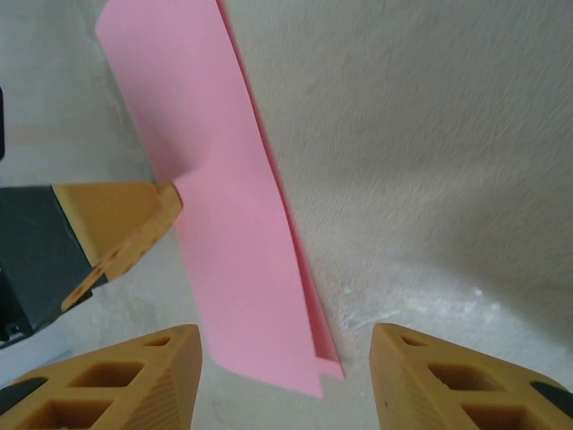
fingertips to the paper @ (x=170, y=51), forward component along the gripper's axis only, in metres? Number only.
0.110
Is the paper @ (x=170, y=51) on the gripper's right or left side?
left
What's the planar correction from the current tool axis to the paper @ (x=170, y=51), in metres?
0.055 left / 0.066 up
